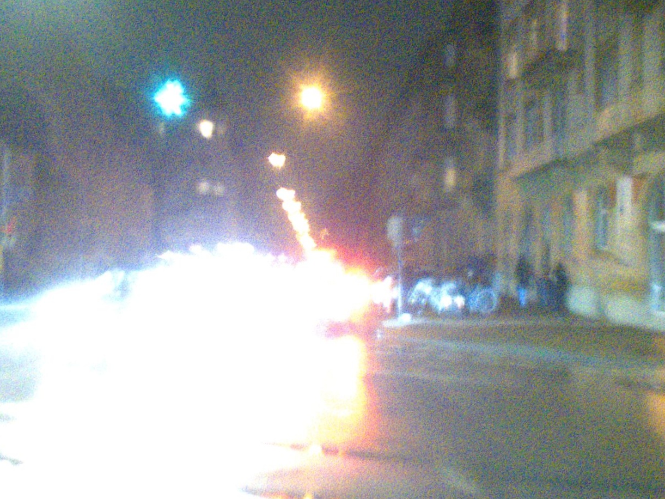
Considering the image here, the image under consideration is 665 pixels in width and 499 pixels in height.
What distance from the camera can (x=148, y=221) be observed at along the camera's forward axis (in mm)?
71009

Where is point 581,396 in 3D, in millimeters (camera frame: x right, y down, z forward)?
(3047, 1716, 10679)

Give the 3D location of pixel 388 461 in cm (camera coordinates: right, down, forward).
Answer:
(43, 156, 675)

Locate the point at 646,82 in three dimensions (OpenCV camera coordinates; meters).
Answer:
(8.10, -4.10, 22.63)

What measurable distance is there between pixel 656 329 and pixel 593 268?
6.44 meters

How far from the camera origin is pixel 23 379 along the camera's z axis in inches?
440

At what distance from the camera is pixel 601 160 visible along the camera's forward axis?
2592 cm

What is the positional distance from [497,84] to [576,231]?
564 inches

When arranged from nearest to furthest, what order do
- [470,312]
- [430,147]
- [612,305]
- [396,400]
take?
[396,400], [612,305], [470,312], [430,147]

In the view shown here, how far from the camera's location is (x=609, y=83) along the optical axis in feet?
85.2

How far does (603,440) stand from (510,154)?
32.4m

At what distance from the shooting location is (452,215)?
52.7 metres

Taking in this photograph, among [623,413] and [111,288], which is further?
[111,288]

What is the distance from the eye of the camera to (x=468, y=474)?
6.32 metres

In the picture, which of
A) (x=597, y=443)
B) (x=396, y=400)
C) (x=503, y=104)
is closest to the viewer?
(x=597, y=443)

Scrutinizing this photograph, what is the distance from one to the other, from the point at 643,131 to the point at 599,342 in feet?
17.5

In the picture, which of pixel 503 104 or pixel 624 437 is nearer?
pixel 624 437

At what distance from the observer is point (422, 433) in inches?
313

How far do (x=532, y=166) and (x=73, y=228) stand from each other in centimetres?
4004

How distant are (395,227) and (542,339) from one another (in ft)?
26.8

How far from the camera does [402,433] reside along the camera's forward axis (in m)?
7.82

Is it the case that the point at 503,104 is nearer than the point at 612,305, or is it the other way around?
the point at 612,305

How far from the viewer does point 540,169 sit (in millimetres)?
30219
